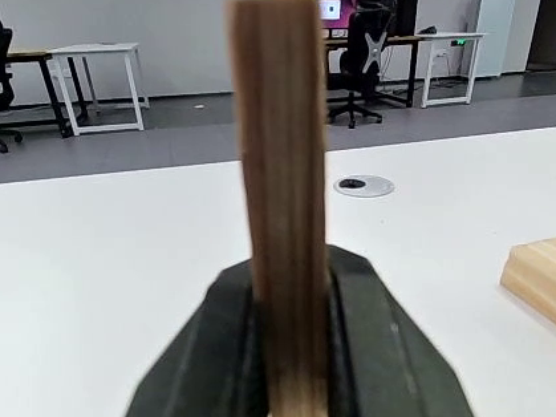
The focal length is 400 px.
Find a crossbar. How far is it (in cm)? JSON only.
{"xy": [285, 254], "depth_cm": 6.5}
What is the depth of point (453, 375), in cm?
6.1
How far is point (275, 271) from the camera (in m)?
0.065
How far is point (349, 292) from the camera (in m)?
0.071
